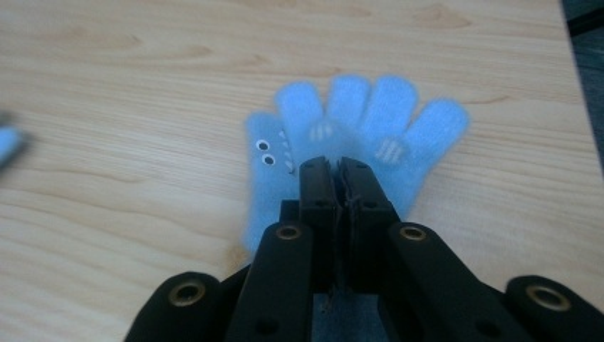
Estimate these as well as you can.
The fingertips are three centimetres off the work surface.
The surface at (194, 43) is zero centimetres above the work surface.
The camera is fourteen centimetres above the work surface.
